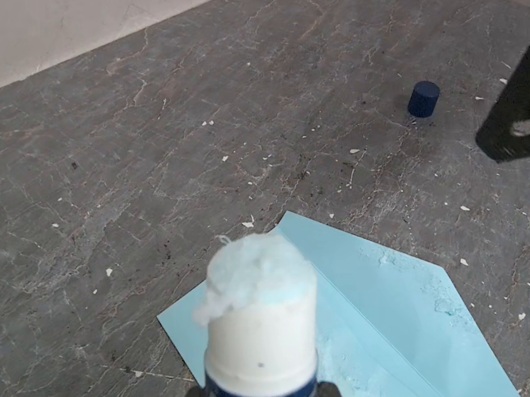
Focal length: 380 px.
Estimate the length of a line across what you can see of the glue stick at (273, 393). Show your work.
Physical size ≈ 2.0 cm
Endpoints: (206, 393), (315, 393)
Size in pixels = 315 - 206 = 109 px
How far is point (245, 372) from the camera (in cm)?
6.3
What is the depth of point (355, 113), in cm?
39.4
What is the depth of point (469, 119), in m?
0.384
